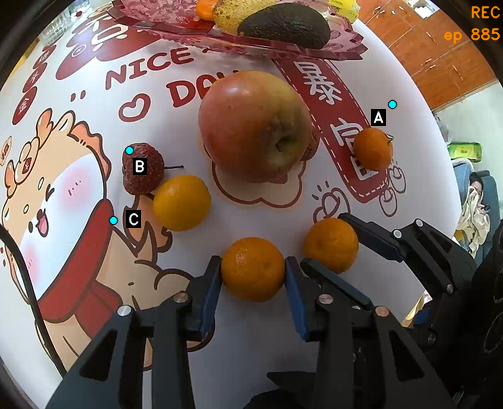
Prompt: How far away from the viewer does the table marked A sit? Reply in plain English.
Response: The camera is separated from the table marked A by 0.227 meters.

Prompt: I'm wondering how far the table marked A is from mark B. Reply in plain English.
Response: Mark B and the table marked A sit about 0.378 meters from each other.

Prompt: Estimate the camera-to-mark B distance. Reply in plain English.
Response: Looking through the camera, mark B is about 0.095 meters away.

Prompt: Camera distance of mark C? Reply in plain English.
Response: Seen from the camera, mark C lies at a depth of 0.112 meters.

